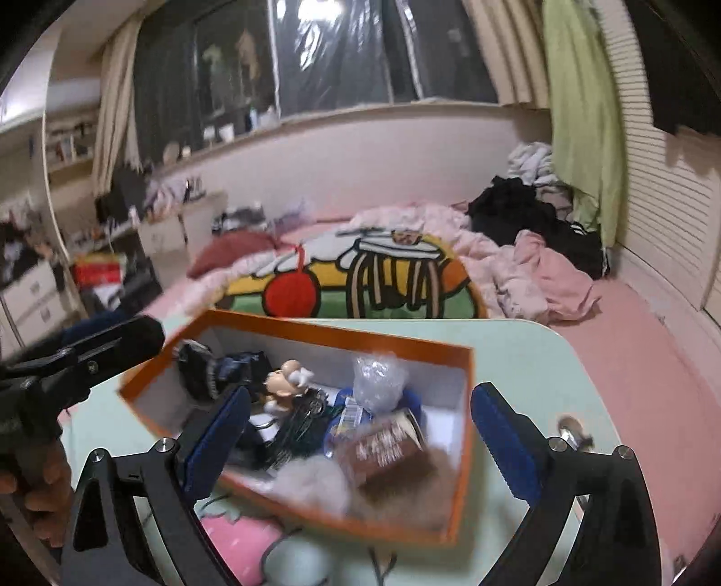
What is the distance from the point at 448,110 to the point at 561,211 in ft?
2.236

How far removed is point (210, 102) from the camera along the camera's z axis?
3.943ft

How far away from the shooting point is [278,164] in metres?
1.237

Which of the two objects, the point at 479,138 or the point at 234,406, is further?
the point at 479,138

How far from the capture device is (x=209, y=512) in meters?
0.123

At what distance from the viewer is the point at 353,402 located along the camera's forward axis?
189mm

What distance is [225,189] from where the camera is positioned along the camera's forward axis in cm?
130.6

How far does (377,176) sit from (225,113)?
38.85 inches

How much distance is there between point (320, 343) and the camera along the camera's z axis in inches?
7.78

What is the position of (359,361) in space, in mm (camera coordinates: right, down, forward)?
(0, 46, 184)

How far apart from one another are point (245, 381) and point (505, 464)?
0.195 meters

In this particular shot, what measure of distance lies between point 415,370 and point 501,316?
38.7 cm

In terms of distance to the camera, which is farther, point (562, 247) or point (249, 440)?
point (562, 247)

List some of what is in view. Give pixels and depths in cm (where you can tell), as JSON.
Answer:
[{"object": "small figurine", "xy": [287, 379], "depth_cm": 19.8}, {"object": "clear plastic bag", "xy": [378, 384]}, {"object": "brown packet", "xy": [386, 446], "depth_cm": 13.1}]

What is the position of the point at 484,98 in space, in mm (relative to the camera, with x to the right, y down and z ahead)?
(592, -944, 1014)

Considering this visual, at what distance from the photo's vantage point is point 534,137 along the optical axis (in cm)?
104.5

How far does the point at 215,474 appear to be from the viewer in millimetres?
65

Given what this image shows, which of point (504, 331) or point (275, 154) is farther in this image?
point (275, 154)
